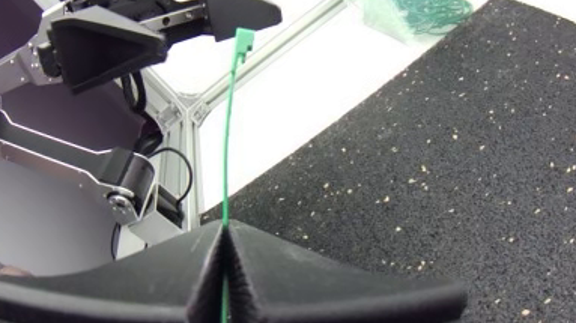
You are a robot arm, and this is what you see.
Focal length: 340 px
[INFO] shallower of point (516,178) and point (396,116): Point (516,178).
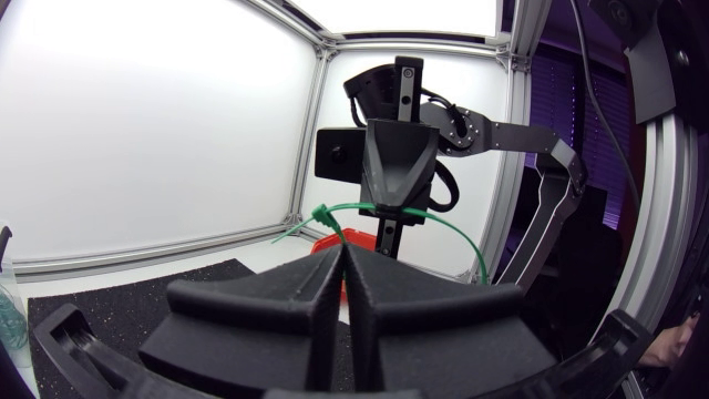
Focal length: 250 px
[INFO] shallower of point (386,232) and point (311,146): Point (386,232).
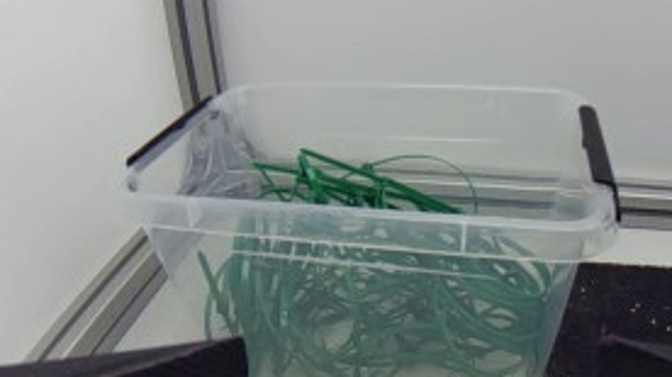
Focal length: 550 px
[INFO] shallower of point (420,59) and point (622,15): Point (622,15).
